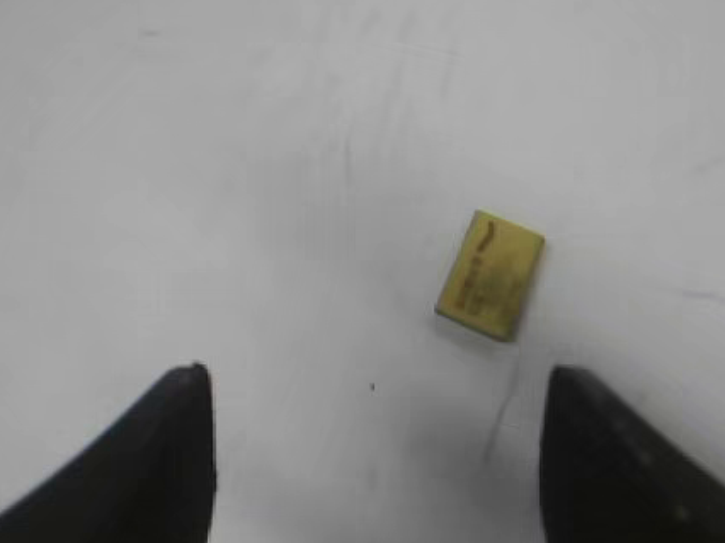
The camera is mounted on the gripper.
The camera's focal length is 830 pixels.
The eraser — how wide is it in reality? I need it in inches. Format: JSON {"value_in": 0.9}
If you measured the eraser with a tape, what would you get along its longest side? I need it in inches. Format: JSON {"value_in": 1.3}
